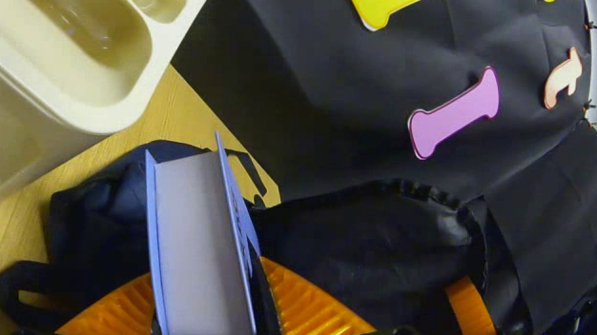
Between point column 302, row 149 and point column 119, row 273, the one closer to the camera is point column 119, row 273.
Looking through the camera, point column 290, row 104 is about 53.8 centimetres away.
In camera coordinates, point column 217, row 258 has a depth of 10.2 centimetres.
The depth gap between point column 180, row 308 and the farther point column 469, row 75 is 46.1 centimetres.
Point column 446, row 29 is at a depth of 47.6 centimetres.
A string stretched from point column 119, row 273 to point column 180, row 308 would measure 10.9 centimetres.
